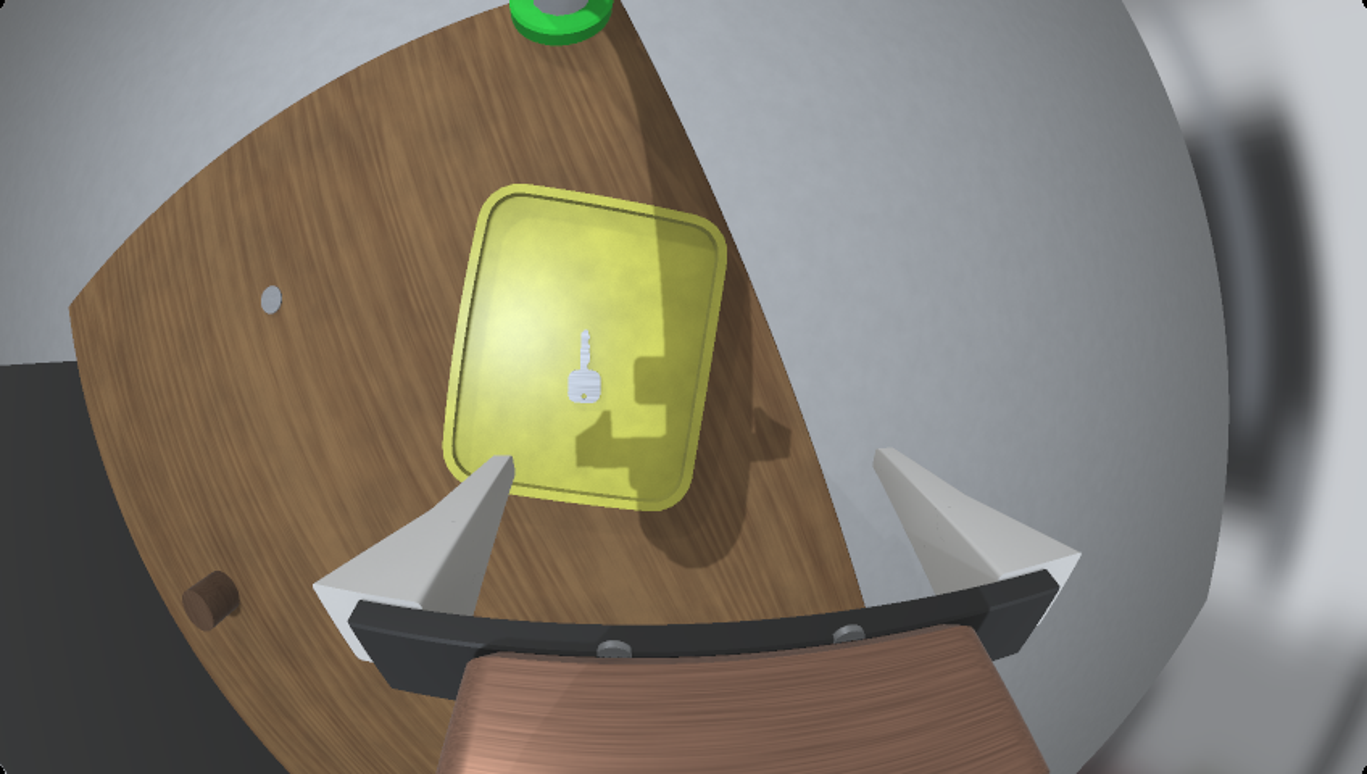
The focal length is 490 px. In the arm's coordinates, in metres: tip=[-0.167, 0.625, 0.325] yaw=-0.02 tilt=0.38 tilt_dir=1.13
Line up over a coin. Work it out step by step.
Coin: at (271, 299)
Where the gripper would land: (619, 389)
Offset right in the image ≈ -0.298 m
Offset up in the image ≈ 0.080 m
Image right, in the arm's axes = (cos(yaw), sin(yaw)) = (cos(-0.02), sin(-0.02)) = (1.000, -0.020)
Image up, in the arm's axes = (-sin(yaw), cos(yaw)) = (0.020, 1.000)
Move = offset right × image right + offset up × image up = -0.298 × (1.000, -0.020) + 0.080 × (0.020, 1.000) = (-0.296, 0.086) m
Goal = tip + move = (-0.167, 0.625) + (-0.296, 0.086) = (-0.463, 0.711) m
Length of the move = √((-0.296)² + 0.086²) = 0.308 m
Already lined up (within 0.02 m)? 0.308 ≥ 0.02, so no
